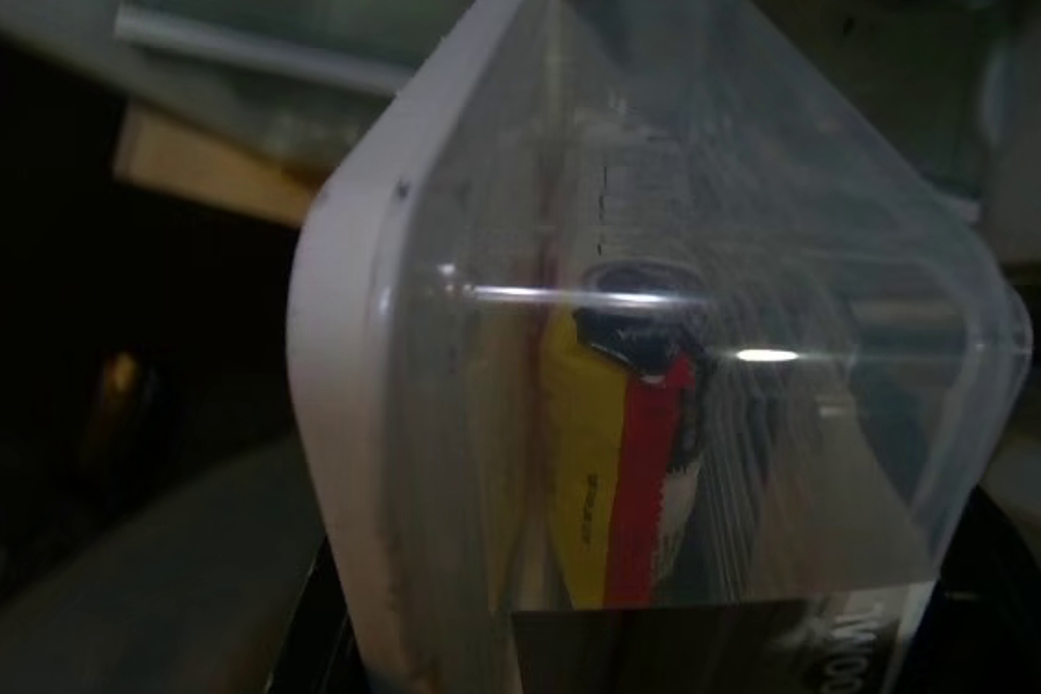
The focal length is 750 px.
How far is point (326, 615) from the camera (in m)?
0.06
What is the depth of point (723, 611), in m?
0.07
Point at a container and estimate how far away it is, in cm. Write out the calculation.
Pixel: (653, 348)
Endpoints: (291, 316), (1023, 313)
Apparent size = sqrt((1023 - 291)**2 + (316 - 313)**2) = 732 px
Physical size ~ 6.0 cm
Distance = focal length * physical size / apparent size = 750 * 6.0 / 732 = 6.1 cm
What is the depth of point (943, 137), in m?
0.36
